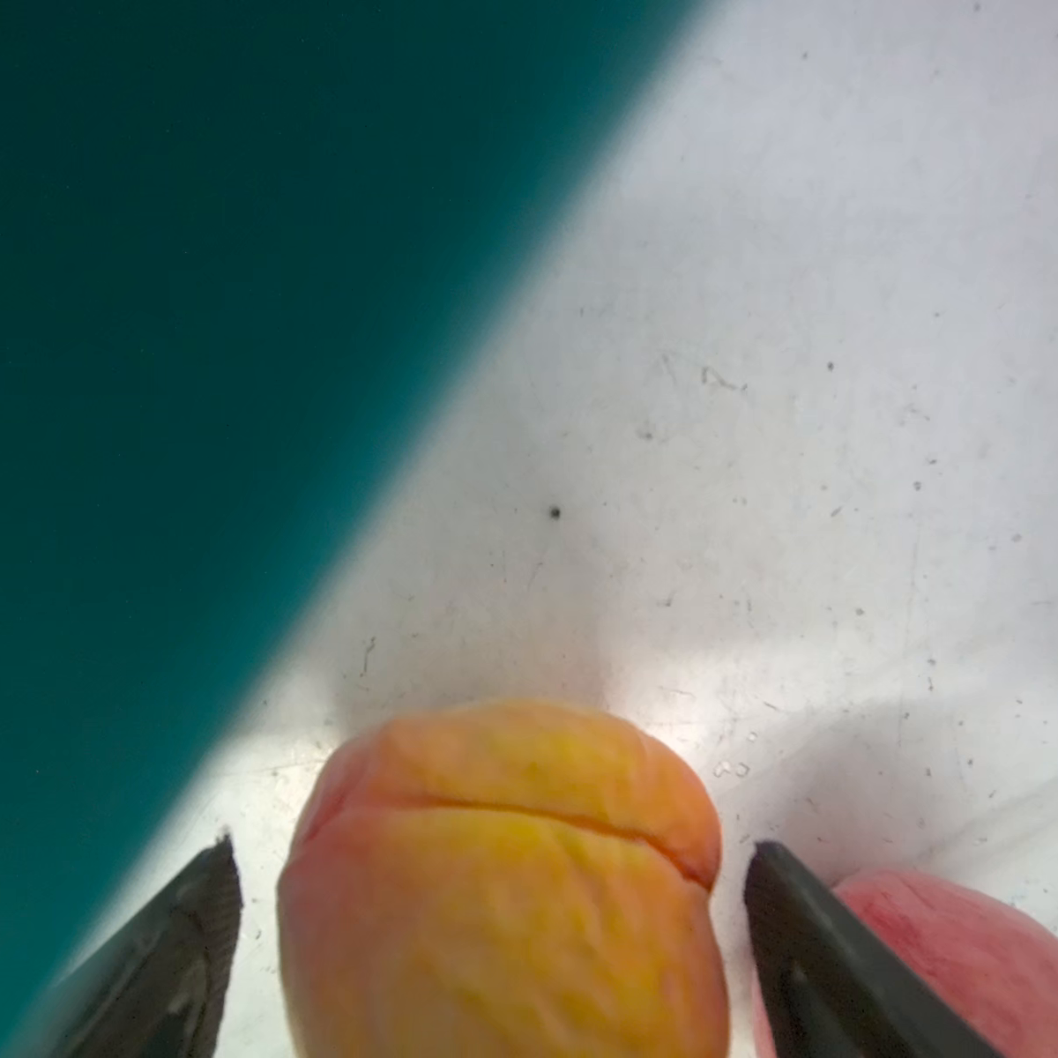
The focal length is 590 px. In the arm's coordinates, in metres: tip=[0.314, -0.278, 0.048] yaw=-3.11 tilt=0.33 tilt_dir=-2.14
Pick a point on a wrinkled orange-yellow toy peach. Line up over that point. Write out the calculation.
Wrinkled orange-yellow toy peach: at (505, 925)
Where the gripper would land: (480, 868)
Error right in the picture: about -0.001 m
Error up in the picture: about 0.011 m, after correcting for the viewing angle (in raw pixels, the point is below the landing spot)
Picture right, in the arm's axes = (cos(yaw), sin(yaw)) = (cos(-3.11), sin(-3.11)) = (-1.000, -0.032)
Picture up, in the arm's axes = (-sin(yaw), cos(yaw)) = (0.032, -1.000)
Move = error right * picture right + error up * picture up = -0.001 * (-1.000, -0.032) + 0.011 * (0.032, -1.000) = (0.001, -0.011) m
New position = tip + move = (0.314, -0.278) + (0.001, -0.011) = (0.315, -0.289) m
Distance to move = sqrt(0.001^2 + (-0.011)^2) = 0.011 m
Already lined up (within 0.02 m)? 0.011 < 0.02, so yes
